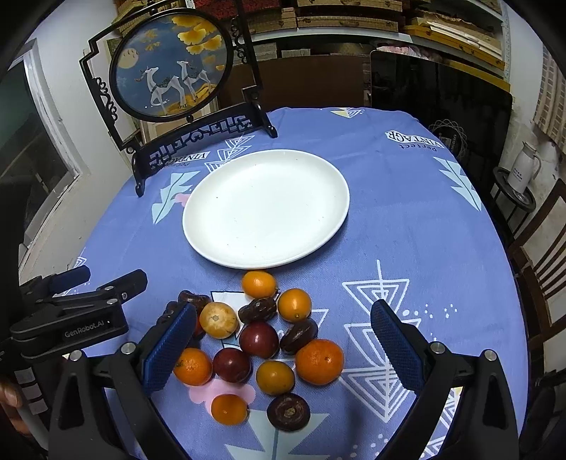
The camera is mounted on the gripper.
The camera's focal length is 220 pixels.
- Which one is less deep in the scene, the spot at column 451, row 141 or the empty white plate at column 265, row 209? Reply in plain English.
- The empty white plate at column 265, row 209, by the look of it.
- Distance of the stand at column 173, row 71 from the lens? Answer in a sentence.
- The stand at column 173, row 71 sits about 341 mm away.
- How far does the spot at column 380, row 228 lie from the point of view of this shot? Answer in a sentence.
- That's 289 mm.
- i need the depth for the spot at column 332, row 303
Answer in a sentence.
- Its depth is about 239 mm.
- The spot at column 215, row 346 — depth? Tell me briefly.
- Estimated at 223 mm.
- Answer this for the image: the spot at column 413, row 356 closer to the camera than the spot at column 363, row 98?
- yes
